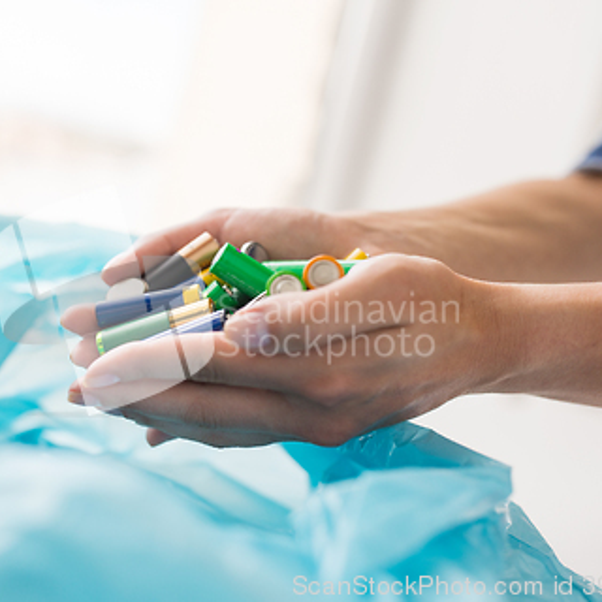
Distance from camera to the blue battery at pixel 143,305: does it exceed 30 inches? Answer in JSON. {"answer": false}
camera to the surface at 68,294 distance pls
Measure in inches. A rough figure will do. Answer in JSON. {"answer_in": 15}
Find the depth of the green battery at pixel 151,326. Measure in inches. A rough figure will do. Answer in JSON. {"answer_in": 12}
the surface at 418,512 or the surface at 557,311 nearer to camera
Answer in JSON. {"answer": "surface at 418,512"}
